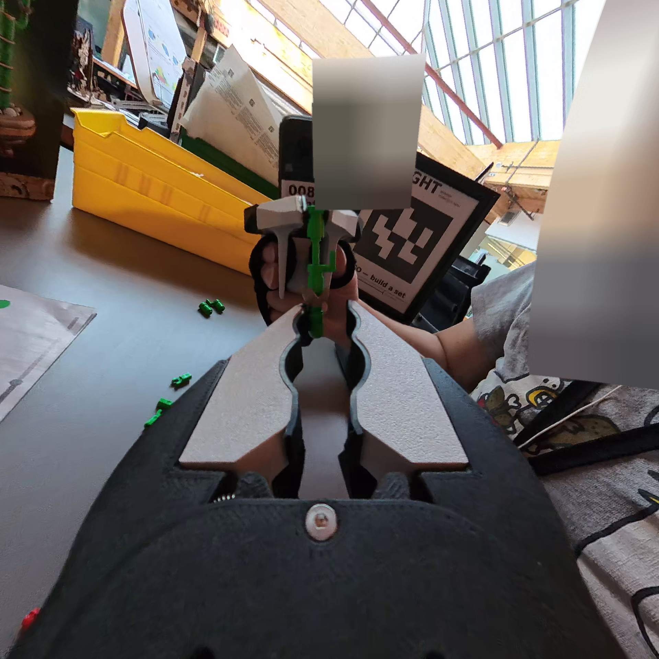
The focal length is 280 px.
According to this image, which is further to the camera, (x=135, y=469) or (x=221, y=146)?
(x=221, y=146)

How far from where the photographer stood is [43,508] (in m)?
0.117

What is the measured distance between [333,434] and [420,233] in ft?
1.546

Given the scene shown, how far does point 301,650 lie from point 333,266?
120 mm

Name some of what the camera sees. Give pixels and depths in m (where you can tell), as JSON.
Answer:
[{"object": "yellow bin", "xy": [149, 178], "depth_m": 0.333}, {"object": "thin green lego stalk", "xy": [315, 249], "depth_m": 0.123}, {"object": "tan ring", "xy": [313, 299]}, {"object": "grey table", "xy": [142, 356], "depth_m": 0.209}]

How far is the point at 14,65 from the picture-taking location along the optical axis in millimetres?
233

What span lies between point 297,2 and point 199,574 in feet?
22.120

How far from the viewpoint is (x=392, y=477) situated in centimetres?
6.0

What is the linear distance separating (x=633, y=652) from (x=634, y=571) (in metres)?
0.040

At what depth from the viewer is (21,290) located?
0.199 meters

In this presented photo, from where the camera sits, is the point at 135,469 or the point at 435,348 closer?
the point at 135,469

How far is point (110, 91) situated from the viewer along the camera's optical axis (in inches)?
135.86

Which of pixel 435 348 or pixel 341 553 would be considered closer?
pixel 341 553

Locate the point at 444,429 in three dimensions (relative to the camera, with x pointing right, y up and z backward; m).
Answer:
(0.029, -0.026, -0.071)

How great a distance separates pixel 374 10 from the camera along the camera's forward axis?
4.590 metres

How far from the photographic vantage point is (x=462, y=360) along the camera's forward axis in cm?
38.1

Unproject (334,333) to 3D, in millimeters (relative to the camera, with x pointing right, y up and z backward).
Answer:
(5, -4, -273)

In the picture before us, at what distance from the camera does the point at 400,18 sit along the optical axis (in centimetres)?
489.4
